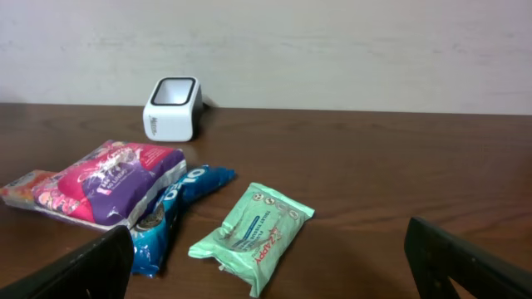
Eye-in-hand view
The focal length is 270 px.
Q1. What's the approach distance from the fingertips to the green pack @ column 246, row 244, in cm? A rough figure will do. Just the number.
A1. 12

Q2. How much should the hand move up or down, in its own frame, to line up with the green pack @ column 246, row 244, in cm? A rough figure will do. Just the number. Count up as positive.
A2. -12

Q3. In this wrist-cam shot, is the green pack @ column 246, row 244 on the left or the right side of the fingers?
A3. left

